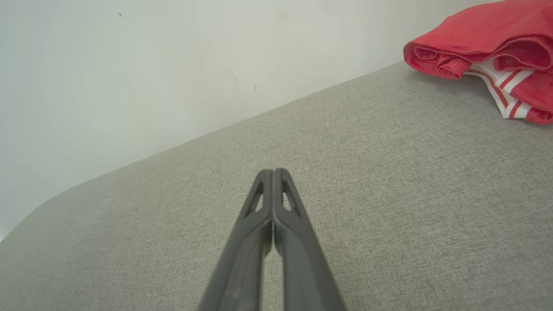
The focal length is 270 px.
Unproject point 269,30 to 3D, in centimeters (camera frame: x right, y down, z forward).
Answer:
(-1.5, -25.3, 55.4)

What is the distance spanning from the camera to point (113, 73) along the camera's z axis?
619 millimetres

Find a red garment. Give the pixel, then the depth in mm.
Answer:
(528,46), 195 mm

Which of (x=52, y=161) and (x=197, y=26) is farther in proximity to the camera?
(x=52, y=161)

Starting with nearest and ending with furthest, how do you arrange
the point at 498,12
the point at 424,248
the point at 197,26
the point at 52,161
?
the point at 424,248 → the point at 498,12 → the point at 197,26 → the point at 52,161

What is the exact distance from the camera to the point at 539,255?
0.459 feet

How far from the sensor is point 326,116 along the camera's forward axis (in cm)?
34.7

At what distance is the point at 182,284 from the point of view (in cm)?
21.8

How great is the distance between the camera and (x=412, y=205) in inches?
7.58

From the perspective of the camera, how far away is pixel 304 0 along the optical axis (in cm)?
52.3

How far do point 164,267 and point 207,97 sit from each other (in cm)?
46.2

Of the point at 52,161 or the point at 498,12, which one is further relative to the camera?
the point at 52,161

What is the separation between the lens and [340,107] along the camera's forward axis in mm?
354

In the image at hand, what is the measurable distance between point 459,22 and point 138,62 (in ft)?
1.948

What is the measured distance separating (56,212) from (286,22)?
1.812 feet

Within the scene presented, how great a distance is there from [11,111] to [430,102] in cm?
93.3

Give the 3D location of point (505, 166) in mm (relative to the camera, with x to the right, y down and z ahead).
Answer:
(169, 8, 190)

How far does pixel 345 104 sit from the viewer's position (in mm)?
354
